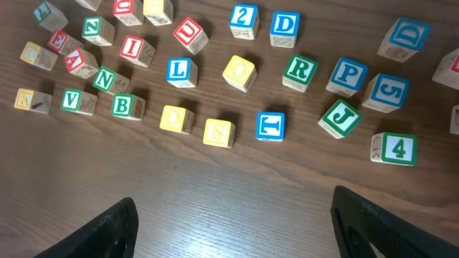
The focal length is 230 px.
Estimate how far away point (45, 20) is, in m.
0.359
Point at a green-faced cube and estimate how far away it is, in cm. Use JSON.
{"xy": [394, 146], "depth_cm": 23.0}
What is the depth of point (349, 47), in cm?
28.1
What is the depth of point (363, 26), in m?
0.280
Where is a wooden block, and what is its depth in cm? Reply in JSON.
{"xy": [190, 34], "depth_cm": 29.7}
